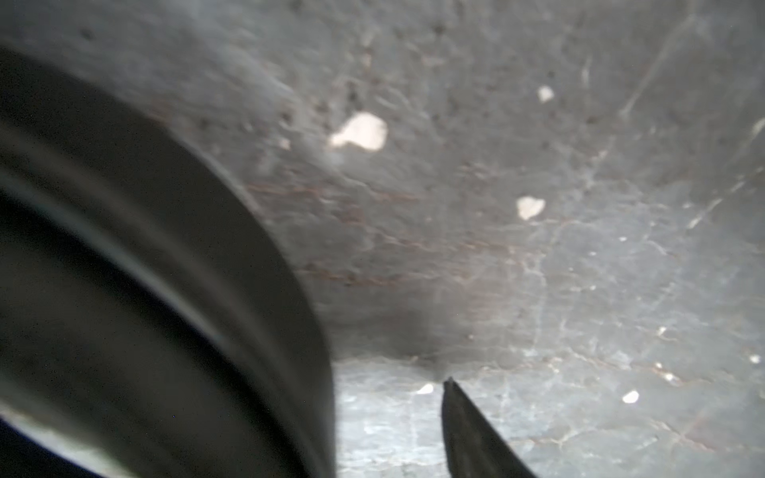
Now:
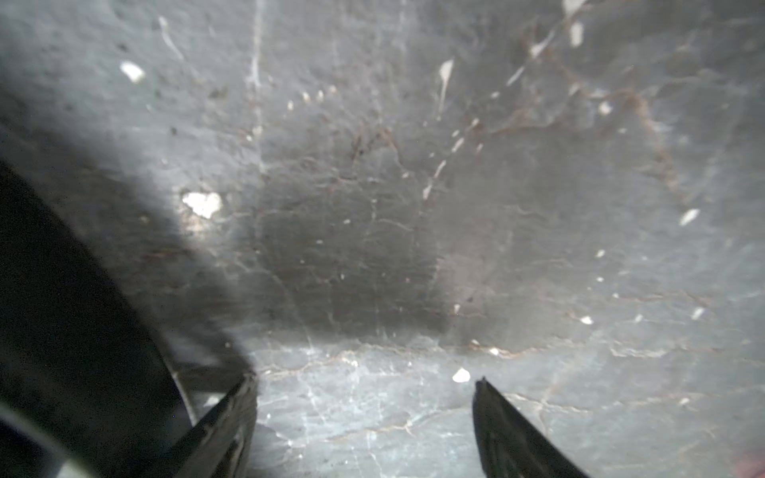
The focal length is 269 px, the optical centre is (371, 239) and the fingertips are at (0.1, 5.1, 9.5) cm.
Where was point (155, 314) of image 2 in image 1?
[434, 299]
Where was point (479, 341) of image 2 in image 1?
[662, 365]
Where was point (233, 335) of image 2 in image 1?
[480, 329]
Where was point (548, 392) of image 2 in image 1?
[691, 425]
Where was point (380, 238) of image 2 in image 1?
[639, 257]
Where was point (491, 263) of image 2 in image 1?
[709, 293]
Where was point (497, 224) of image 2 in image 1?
[731, 259]
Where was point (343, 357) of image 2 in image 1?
[551, 363]
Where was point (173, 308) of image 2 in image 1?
[453, 295]
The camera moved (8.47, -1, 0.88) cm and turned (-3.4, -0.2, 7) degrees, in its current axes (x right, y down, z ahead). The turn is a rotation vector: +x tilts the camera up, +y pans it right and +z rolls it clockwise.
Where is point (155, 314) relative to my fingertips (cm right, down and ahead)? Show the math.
Same point in image 1: (434, 299)
Lens distortion: small
With the camera's turn undone = (434, 299) rotated by (3.4, 0.2, -7) degrees = (440, 274)
Shift in x = 440 - 155 = 285 px
Pixels from centre = 440 - 371 = 69 px
Depth = (focal length * move right - pixels from centre * move ahead) / shift = (269 * 8.47 - 69 * 0.88) / 285 = (2278.43 - 60.72) / 285 = 2217.71 / 285 = 7.8 cm
Right of the camera ≈ -6.3 cm
Down from the camera ≈ 2.0 cm
Offset = (right, down, depth) - fingertips = (-6.3, 2.0, 7.8) - (0.1, 5.1, 9.5) = (-6.4, -3.1, -1.7) cm
Would closing now pinch that exact spot? no
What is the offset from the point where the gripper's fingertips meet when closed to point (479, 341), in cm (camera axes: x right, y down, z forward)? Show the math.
Same point in image 1: (662, 365)
Lens distortion: small
With the camera's turn undone = (662, 365) rotated by (3.4, 0.2, -7) degrees = (670, 311)
Shift in x = 670 - 479 = 191 px
Pixels from centre = 670 - 371 = 299 px
Depth = (focal length * move right - pixels from centre * move ahead) / shift = (269 * 8.47 - 299 * 0.88) / 191 = (2278.43 - 263.12) / 191 = 2015.31 / 191 = 10.6 cm
Right of the camera ≈ 4.3 cm
Down from the camera ≈ 3.7 cm
Offset = (right, down, depth) - fingertips = (4.3, 3.7, 10.6) - (0.1, 5.1, 9.5) = (4.2, -1.4, 1.1) cm
Would closing now pinch that exact spot? no
